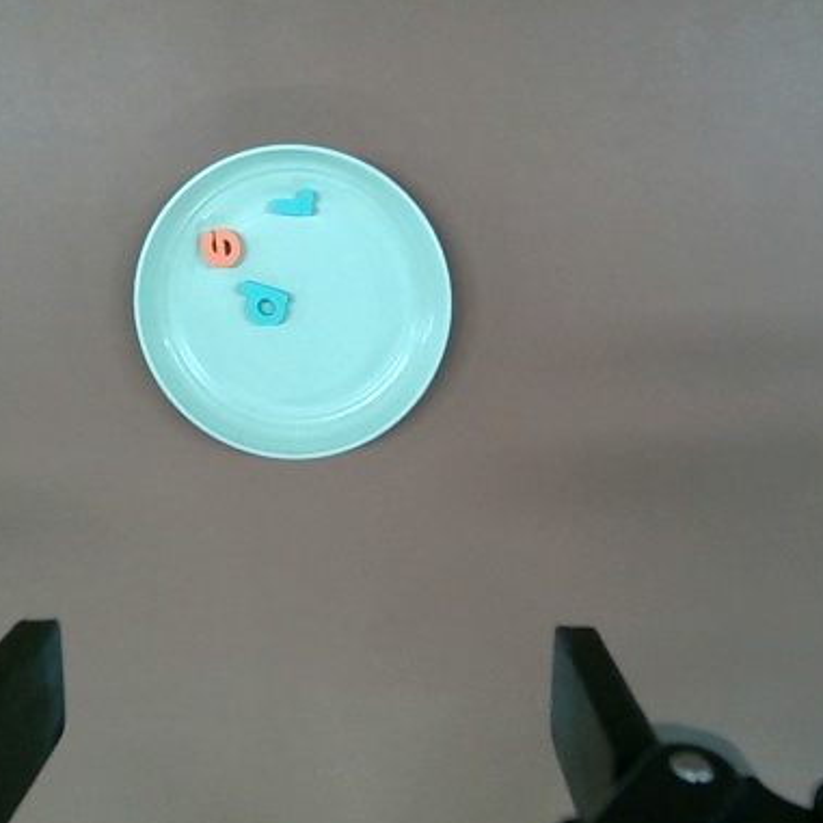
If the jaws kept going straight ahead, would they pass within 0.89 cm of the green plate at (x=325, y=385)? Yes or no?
no
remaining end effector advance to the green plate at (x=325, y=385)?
~39.2 cm
